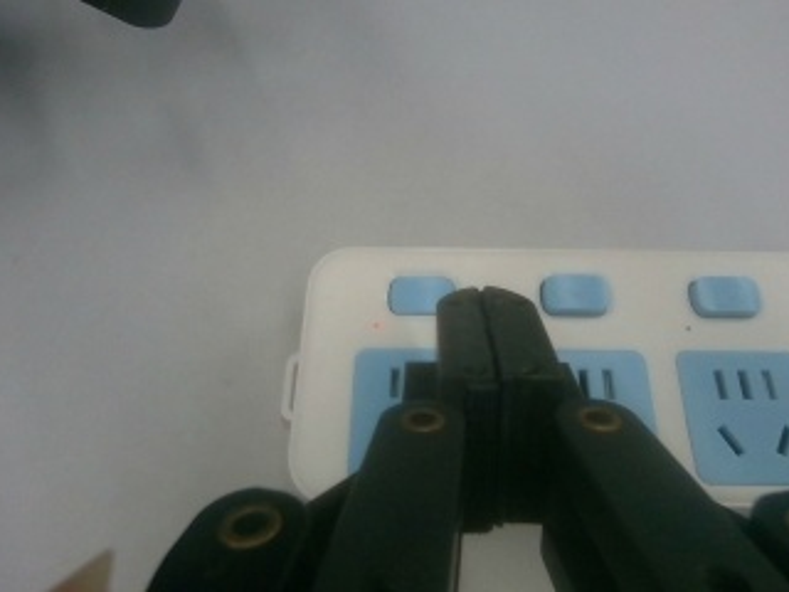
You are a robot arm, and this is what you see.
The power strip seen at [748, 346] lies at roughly 143 millimetres from the camera.
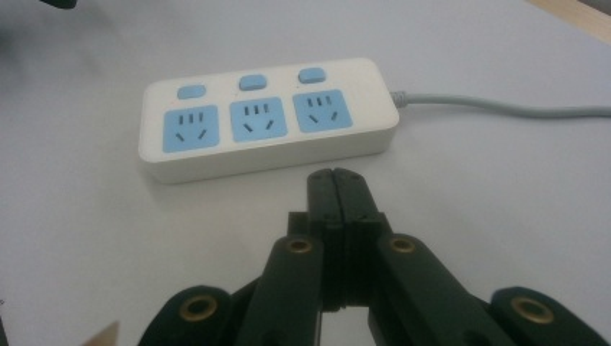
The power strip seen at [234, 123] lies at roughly 199 millimetres from the camera.
